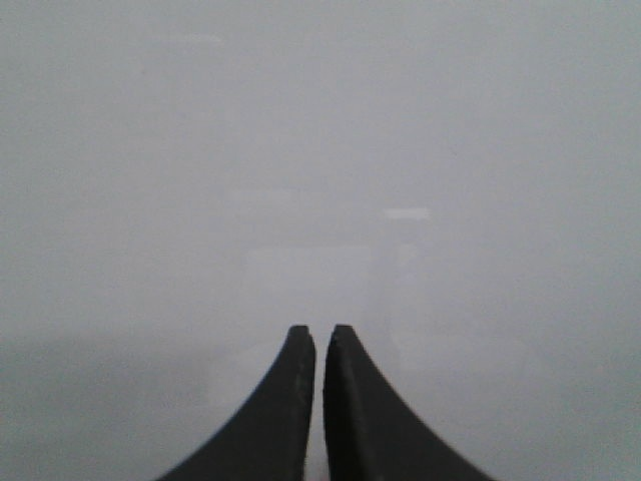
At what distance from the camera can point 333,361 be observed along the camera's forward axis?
98 millimetres

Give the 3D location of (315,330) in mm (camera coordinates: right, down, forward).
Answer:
(-3, 56, 251)

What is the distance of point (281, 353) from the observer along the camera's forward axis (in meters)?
0.095

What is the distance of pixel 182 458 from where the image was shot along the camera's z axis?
9.12 inches

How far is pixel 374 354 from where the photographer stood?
25.8 cm

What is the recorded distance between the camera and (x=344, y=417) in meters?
0.080

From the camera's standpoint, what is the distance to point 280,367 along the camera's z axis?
0.093 metres

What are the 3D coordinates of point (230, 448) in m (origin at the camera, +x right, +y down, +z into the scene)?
(-0.012, 0.031, 0.068)

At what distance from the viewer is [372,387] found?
3.39 inches

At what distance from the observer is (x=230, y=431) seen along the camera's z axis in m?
0.072

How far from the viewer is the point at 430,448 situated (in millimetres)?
69
